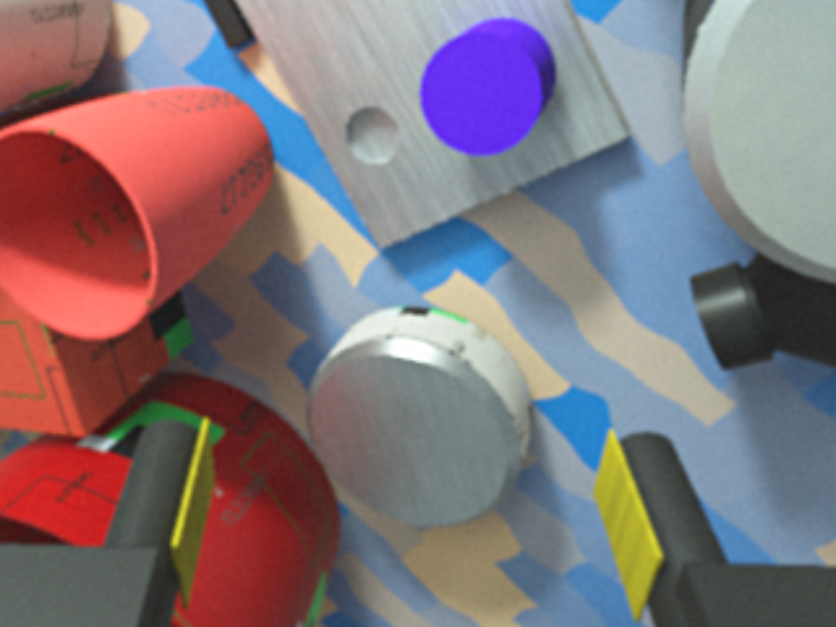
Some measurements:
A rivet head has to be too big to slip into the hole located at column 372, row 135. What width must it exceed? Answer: 20 mm
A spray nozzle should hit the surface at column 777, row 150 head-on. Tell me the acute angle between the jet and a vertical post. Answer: 0 degrees
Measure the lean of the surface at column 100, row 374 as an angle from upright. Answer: 0 degrees
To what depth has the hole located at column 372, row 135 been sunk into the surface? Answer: 5 mm
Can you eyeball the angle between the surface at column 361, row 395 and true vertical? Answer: 90 degrees
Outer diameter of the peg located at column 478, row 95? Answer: 35 mm
